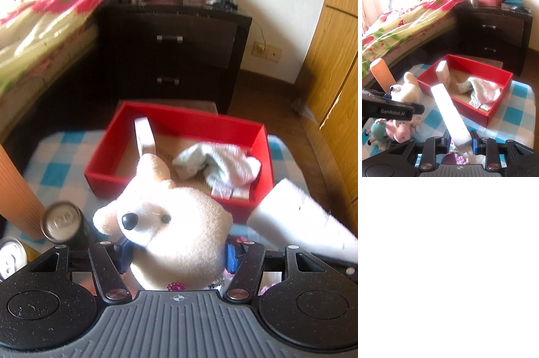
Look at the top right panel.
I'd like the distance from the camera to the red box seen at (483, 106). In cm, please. Roughly 33.8 centimeters.
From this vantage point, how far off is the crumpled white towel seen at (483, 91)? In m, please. Roughly 0.323 meters.
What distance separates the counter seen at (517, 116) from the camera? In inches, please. Roughly 12.2 inches.
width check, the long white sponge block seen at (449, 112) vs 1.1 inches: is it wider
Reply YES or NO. NO.
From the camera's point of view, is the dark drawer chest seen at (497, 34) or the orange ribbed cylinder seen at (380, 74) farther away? The dark drawer chest.
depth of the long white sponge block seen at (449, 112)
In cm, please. Roughly 12.4 centimeters.
